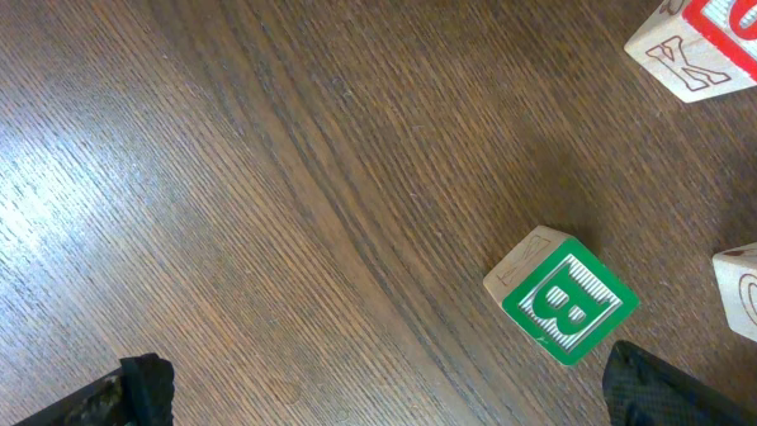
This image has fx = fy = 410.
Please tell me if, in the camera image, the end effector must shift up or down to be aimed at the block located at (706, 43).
Up

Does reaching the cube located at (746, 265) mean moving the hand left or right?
Right

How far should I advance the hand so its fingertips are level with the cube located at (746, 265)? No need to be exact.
2 inches

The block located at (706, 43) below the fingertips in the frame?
No

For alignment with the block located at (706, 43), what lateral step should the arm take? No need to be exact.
Right: 4 inches

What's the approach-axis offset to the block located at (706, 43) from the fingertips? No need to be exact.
2 inches

